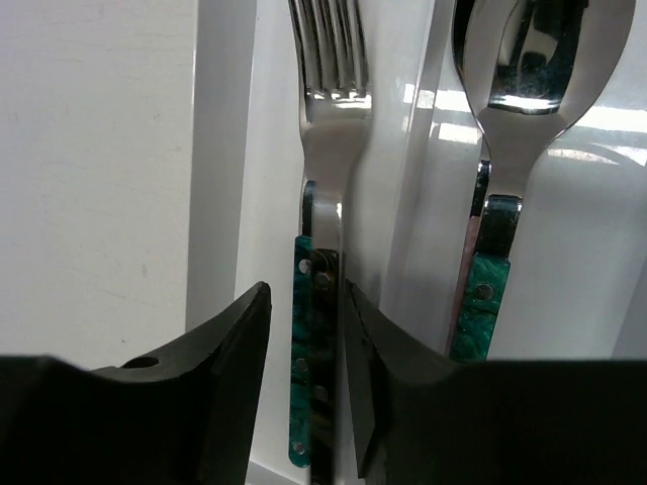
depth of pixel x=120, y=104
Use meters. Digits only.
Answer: 0.202
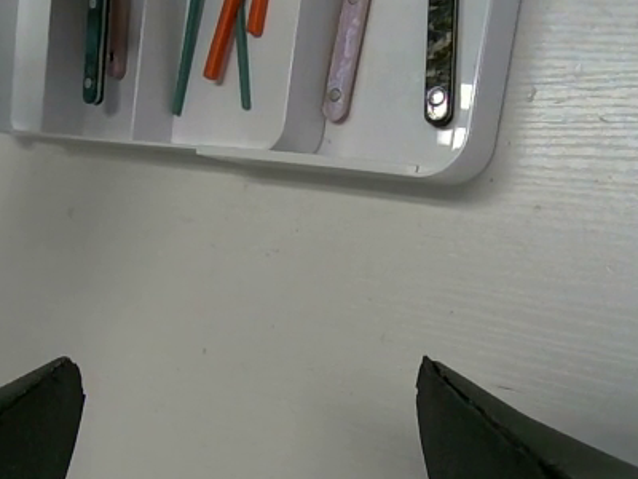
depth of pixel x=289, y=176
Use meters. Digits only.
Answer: 0.338
